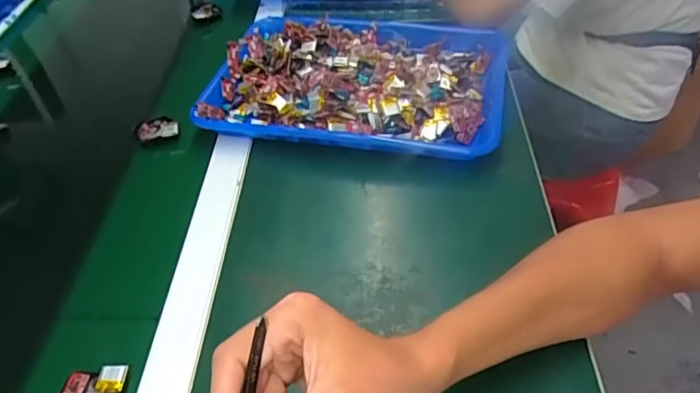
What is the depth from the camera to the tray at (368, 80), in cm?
64.6
